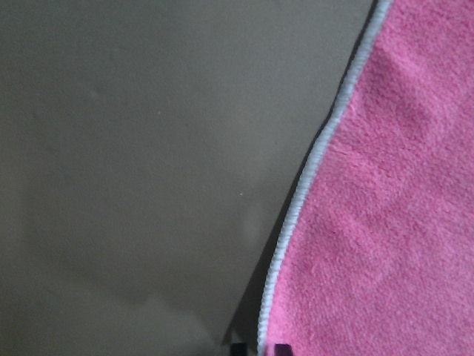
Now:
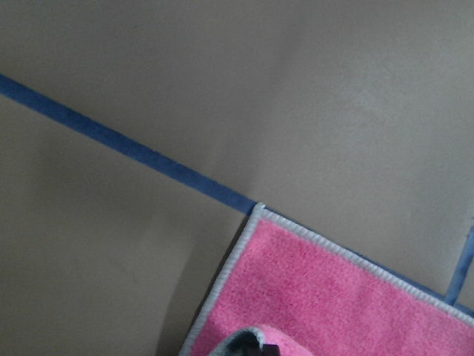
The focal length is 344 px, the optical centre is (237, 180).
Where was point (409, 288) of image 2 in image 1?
out of view
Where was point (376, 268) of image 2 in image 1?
out of view
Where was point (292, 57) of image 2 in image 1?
out of view
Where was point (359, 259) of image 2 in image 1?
out of view
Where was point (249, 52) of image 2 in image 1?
out of view
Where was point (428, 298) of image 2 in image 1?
out of view
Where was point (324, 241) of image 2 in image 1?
out of view
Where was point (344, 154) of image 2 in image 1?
out of view
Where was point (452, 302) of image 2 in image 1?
out of view
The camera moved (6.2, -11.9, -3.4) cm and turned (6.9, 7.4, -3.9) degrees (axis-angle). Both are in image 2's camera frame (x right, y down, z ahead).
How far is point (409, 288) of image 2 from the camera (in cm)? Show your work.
In image 1: out of view, so can't triangulate
Depth: about 23.4 cm
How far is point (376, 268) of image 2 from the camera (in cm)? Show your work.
In image 1: out of view, so can't triangulate
Depth: about 23.0 cm
